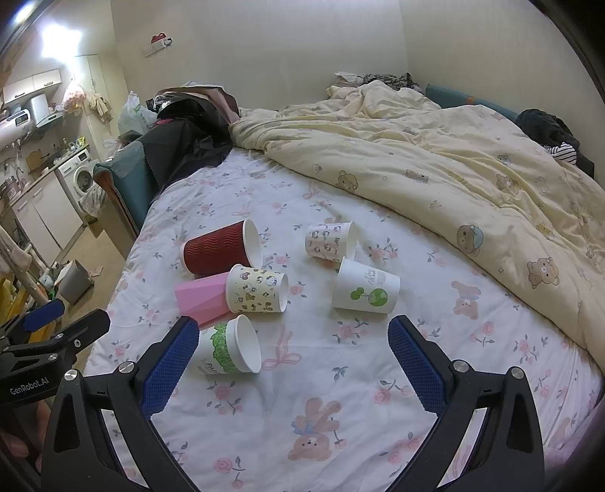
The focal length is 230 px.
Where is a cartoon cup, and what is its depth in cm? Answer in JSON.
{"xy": [364, 287], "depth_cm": 27.2}
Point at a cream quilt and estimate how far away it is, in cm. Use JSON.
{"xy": [461, 171], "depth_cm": 42.2}
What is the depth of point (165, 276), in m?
0.40
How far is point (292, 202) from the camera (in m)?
0.53
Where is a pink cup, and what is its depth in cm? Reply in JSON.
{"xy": [200, 299], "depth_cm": 29.0}
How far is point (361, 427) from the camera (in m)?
0.19
